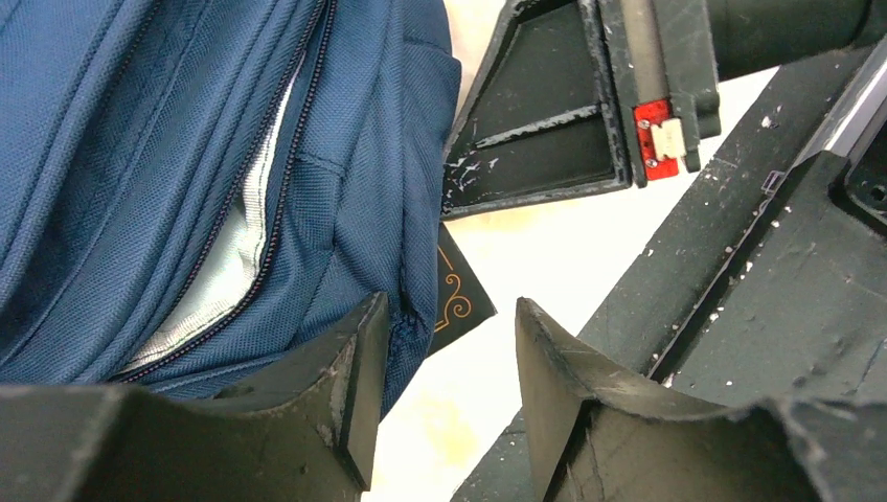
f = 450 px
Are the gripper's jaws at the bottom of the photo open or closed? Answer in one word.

Open

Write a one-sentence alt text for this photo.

A wrist-camera view of a gripper near a blue fabric bag on a pale surface, with black mechanical parts to the right.

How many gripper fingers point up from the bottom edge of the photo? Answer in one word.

Two

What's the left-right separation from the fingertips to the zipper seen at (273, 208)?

Left 5.7 cm

